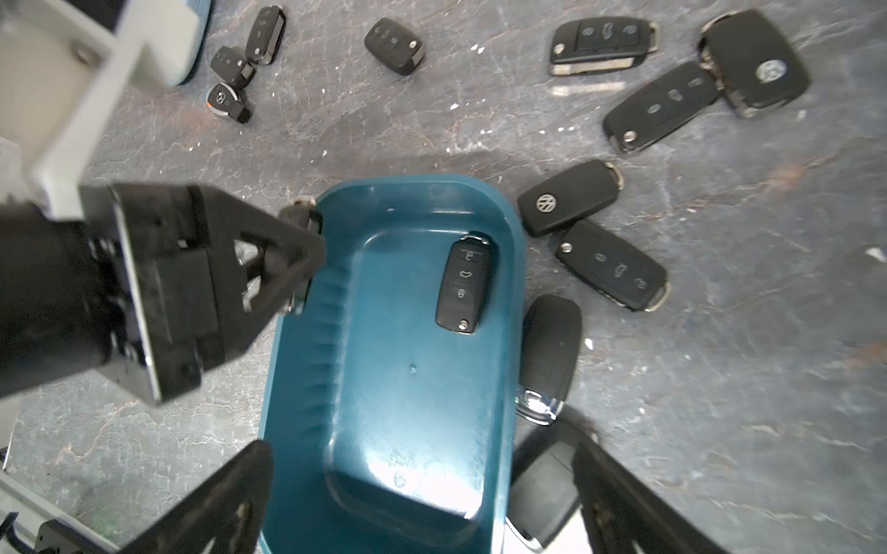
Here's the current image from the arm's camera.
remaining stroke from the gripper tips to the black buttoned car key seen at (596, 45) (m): 0.205
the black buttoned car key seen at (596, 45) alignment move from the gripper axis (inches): 4.7 to the right, 5.0 up
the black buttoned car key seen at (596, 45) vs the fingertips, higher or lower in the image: higher
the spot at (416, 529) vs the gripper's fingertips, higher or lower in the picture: lower
